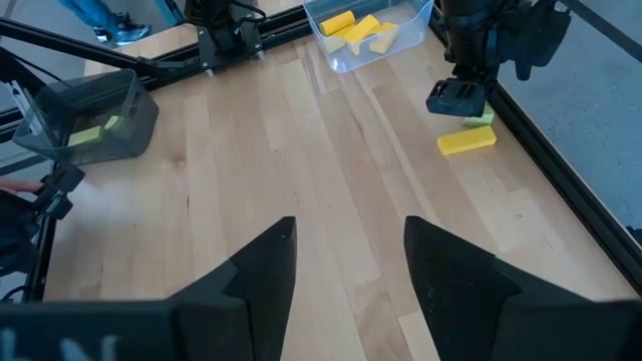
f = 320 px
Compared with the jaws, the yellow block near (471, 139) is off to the right.
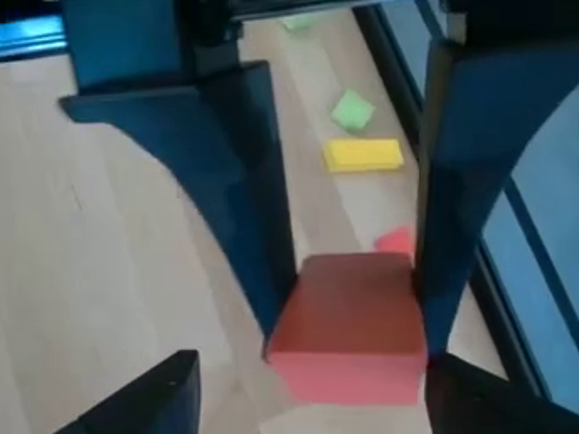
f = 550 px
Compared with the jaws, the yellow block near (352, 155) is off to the right.
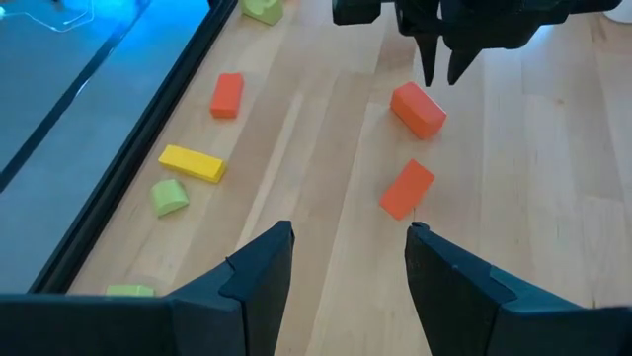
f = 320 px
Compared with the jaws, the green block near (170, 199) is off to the left.
